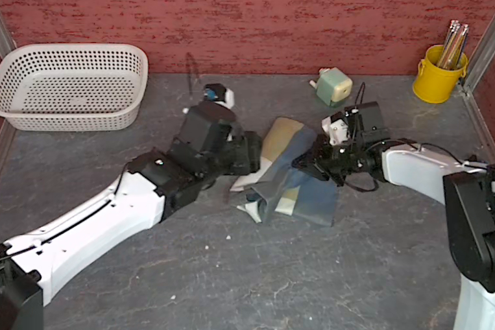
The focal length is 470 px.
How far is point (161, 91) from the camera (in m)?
1.210
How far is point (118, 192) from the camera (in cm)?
54.9
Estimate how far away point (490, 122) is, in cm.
119.3
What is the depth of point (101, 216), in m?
0.519
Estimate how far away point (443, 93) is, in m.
1.178
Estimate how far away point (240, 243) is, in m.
0.945
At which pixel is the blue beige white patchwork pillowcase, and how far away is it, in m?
(276, 186), 0.935 m
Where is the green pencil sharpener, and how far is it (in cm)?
(332, 87), 112.3 cm
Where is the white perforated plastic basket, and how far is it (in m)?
(93, 85), 1.211 m
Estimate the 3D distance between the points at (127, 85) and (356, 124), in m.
0.619
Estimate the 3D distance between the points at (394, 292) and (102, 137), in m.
0.706
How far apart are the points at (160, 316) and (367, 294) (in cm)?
38.7
